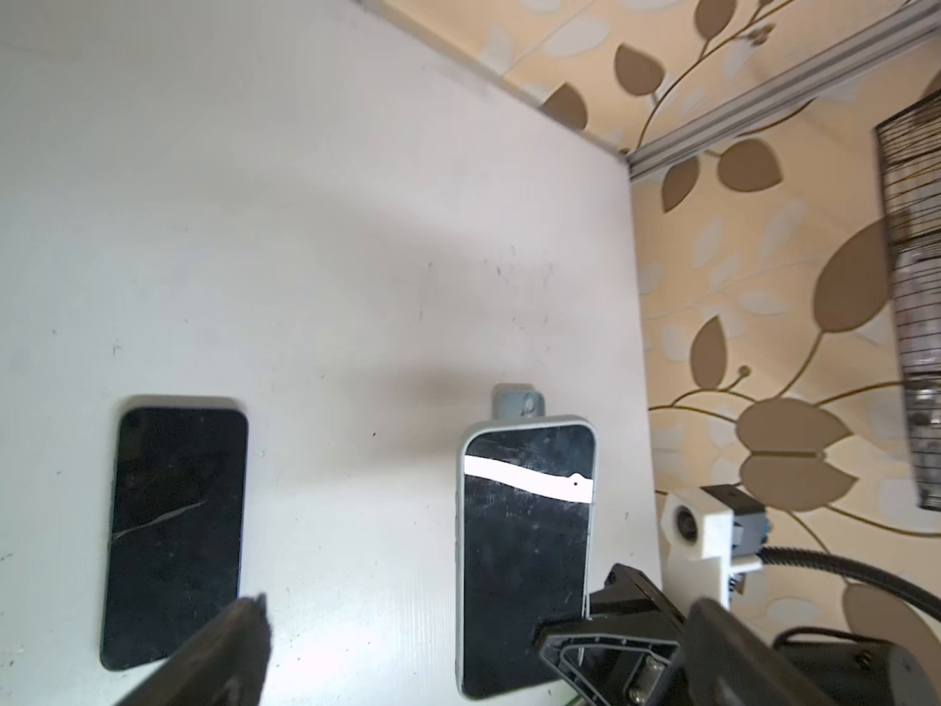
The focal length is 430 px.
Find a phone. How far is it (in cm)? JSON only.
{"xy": [527, 465], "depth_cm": 22.6}
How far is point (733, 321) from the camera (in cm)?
66.3
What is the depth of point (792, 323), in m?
0.61
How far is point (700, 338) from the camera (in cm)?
70.0
